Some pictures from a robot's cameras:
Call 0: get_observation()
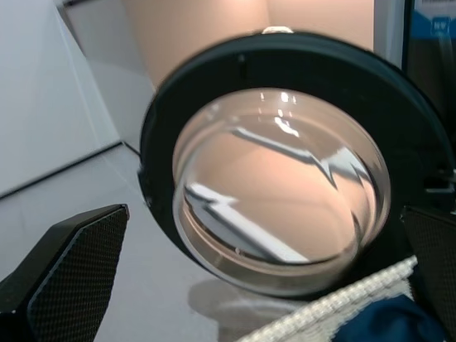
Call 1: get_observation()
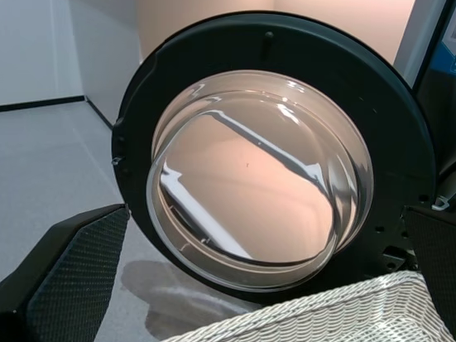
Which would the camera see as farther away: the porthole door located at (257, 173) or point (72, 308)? the porthole door located at (257, 173)
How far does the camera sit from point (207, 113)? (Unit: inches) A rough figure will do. 14 in
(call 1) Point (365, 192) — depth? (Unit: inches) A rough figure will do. 15 in
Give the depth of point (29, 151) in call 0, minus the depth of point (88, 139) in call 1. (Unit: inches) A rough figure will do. 9 in
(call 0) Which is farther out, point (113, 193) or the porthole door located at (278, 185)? point (113, 193)
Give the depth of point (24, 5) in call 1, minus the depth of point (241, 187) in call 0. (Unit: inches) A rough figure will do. 38 in
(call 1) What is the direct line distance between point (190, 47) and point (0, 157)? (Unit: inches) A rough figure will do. 46 in
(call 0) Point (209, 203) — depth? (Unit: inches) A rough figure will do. 17 in
